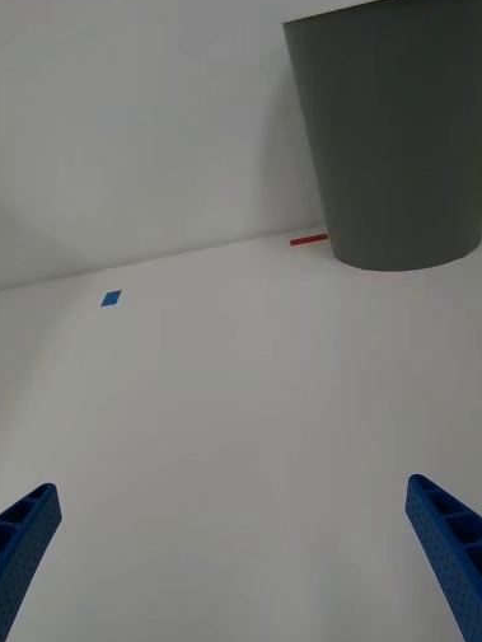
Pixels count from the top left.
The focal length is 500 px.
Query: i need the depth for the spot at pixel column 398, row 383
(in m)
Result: Close to 0.352 metres.
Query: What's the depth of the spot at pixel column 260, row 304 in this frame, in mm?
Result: Looks like 502 millimetres.
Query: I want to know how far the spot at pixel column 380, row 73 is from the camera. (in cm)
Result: 40.2 centimetres.
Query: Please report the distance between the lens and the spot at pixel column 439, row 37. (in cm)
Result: It's 38.8 centimetres away.
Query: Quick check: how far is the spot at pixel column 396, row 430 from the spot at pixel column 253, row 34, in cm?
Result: 46.2 centimetres
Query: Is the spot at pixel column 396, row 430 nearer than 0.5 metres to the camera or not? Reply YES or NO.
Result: YES
